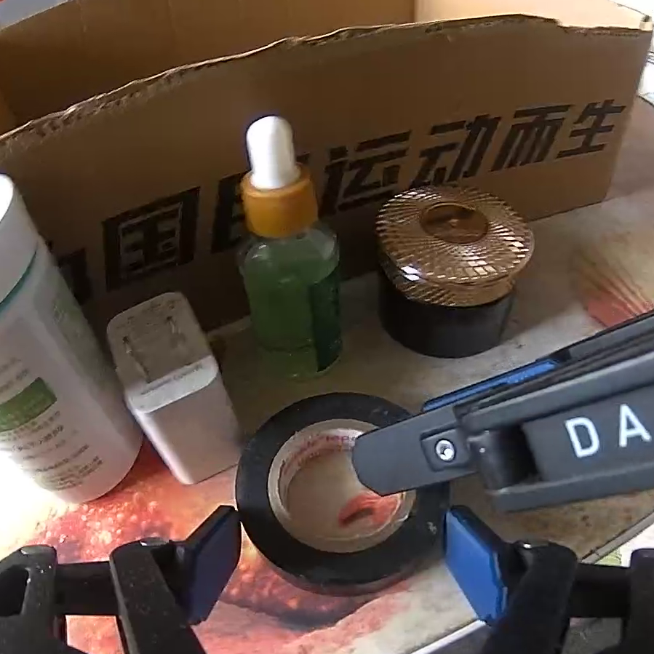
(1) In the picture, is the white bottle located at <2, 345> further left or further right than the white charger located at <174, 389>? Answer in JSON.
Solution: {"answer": "left"}
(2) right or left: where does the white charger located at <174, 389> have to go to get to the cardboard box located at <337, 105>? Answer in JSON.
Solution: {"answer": "right"}
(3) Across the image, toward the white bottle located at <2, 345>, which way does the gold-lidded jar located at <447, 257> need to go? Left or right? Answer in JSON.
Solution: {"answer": "left"}
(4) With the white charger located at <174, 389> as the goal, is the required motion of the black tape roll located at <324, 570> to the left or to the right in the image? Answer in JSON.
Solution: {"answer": "left"}
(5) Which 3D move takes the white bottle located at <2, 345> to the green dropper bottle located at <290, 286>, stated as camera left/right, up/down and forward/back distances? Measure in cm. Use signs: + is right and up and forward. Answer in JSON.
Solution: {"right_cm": 6.9, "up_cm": 2.2, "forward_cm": 5.6}
